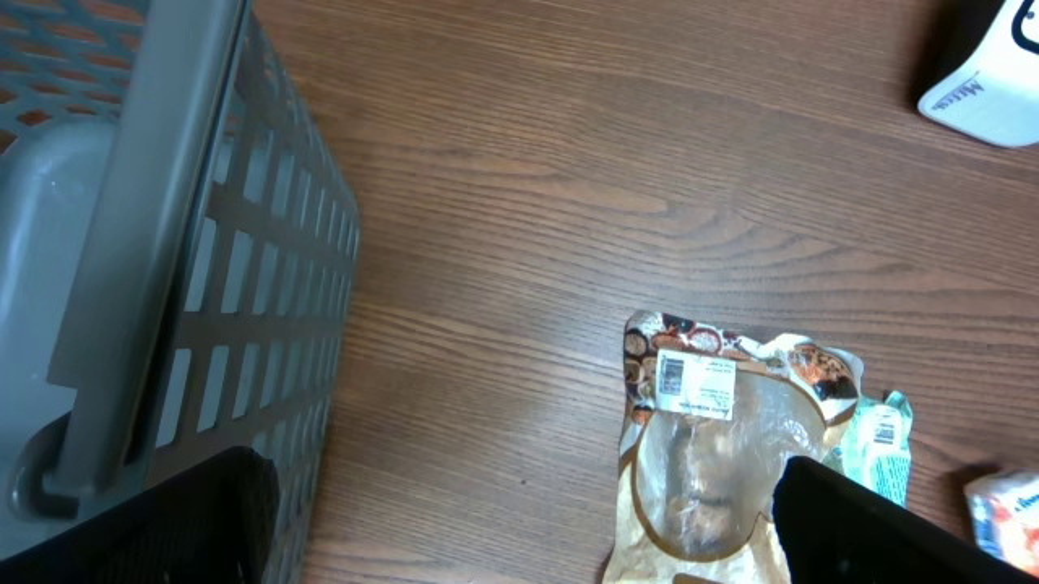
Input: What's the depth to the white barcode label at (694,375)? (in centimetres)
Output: 34.0
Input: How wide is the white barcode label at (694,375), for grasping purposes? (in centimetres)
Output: 4.8
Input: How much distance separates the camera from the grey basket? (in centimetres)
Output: 10.8
